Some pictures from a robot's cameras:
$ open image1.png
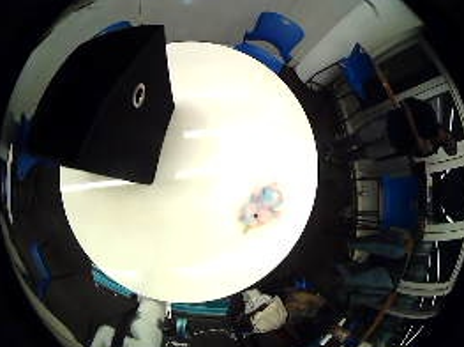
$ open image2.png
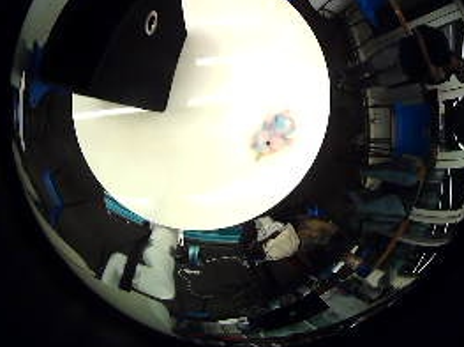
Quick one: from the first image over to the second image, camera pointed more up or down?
down
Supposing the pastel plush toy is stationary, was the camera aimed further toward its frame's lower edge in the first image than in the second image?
no
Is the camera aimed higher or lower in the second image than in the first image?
lower
